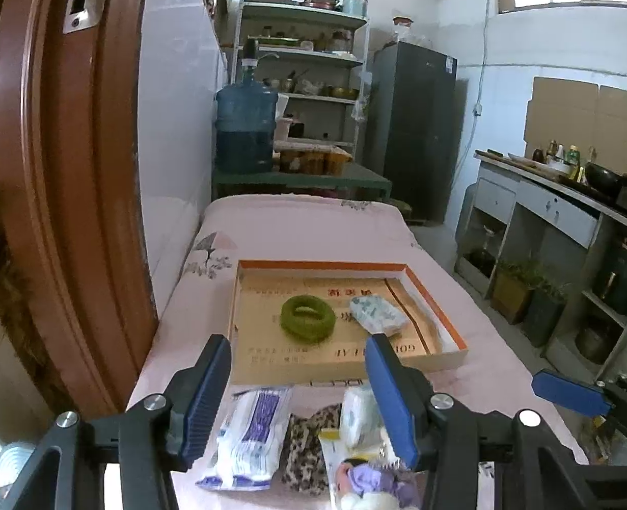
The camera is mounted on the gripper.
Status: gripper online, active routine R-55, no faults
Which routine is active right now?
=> R-55
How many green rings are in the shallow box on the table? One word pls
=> One
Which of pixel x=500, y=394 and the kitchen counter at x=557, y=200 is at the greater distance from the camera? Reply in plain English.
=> As for pixel x=500, y=394 and the kitchen counter at x=557, y=200, the farther away is the kitchen counter at x=557, y=200.
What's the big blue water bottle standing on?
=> A green table
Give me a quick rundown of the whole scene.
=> It's a kitchen-like room with a long table under a pale pink cloth, holding a shallow cardboard box and some packaged items. Behind it are a metal shelf, a blue water bottle and a dark fridge, with a cluttered counter on the right. Dark gripper fingers with blue pads show at the bottom.
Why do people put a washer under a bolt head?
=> It spreads the clamping load and protects the surface underneath.
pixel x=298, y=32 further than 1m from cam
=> Yes.
